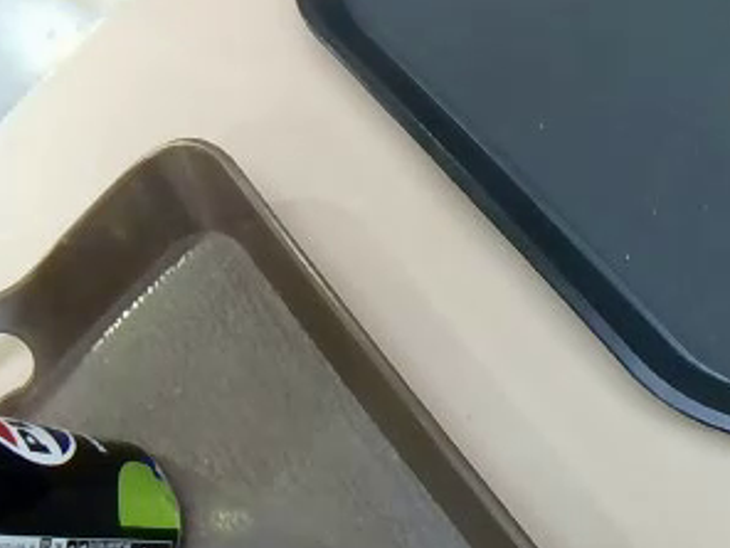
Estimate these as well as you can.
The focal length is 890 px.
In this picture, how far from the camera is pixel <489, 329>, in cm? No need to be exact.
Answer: The depth is 25 cm.
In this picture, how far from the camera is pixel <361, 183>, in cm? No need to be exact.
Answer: The depth is 28 cm.
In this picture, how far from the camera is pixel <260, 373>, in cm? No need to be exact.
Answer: The depth is 27 cm.
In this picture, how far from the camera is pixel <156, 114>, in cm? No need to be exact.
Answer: The depth is 32 cm.
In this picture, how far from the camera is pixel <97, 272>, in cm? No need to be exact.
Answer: The depth is 30 cm.
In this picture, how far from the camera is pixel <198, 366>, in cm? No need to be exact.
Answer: The depth is 28 cm.
